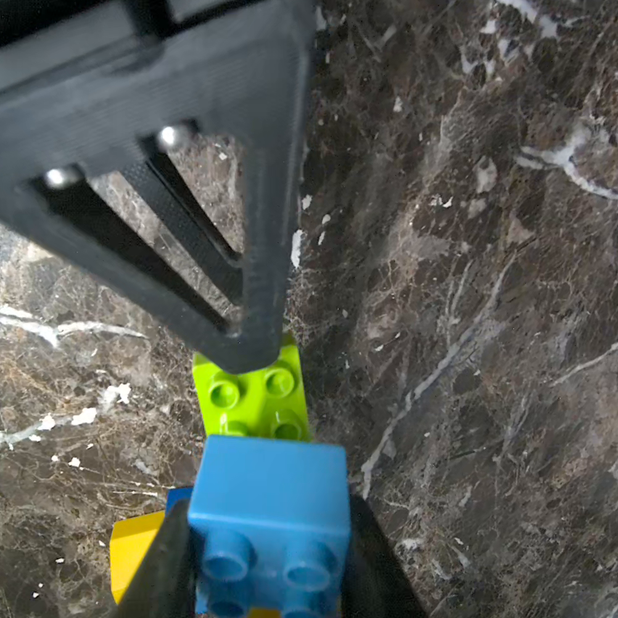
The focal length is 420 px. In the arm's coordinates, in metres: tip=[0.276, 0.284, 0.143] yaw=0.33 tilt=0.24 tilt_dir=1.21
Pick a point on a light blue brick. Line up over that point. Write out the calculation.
Light blue brick: at (271, 497)
Spot straight below the gripper: (264, 518)
Offset right in the picture ≈ -0.001 m
Offset up in the picture ≈ 0.014 m
Picture right, in the arm's axes = (cos(yaw), sin(yaw)) = (cos(0.33), sin(0.33)) = (0.946, 0.324)
Picture up, in the arm's axes = (-sin(yaw), cos(yaw)) = (-0.324, 0.946)
Move = offset right × picture right + offset up × picture up = -0.001 × (0.946, 0.324) + 0.014 × (-0.324, 0.946) = (-0.005, 0.013) m
Goal = tip + move = (0.276, 0.284) + (-0.005, 0.013) = (0.271, 0.297) m
Length of the move = √((-0.005)² + 0.013²) = 0.014 m
Lined up to begin with (within 0.02 m)? 0.014 < 0.02, so yes
